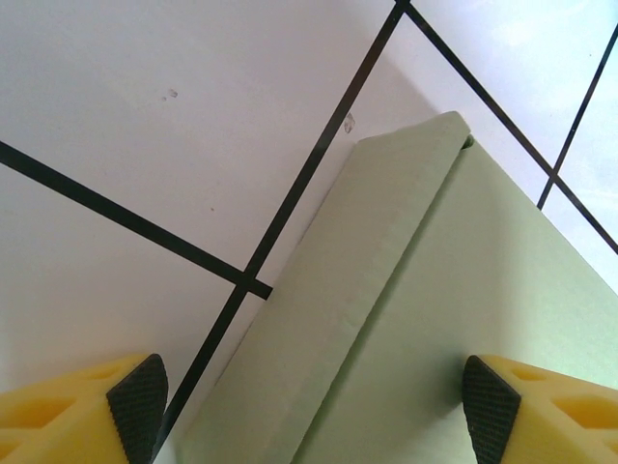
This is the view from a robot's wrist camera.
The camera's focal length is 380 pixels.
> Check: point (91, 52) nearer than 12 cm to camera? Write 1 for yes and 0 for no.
1
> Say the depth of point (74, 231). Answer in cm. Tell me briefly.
Its depth is about 8.7 cm.
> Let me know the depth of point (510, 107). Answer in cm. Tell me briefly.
It's about 14.7 cm away.
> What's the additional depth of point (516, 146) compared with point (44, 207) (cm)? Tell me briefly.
6.7 cm farther.
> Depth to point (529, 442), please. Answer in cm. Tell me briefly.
6.6 cm or so.
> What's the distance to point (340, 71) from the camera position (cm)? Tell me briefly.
11.3 cm.
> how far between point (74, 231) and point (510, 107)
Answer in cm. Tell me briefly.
About 15.3 cm apart.
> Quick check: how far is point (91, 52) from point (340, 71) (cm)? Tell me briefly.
roughly 6.5 cm
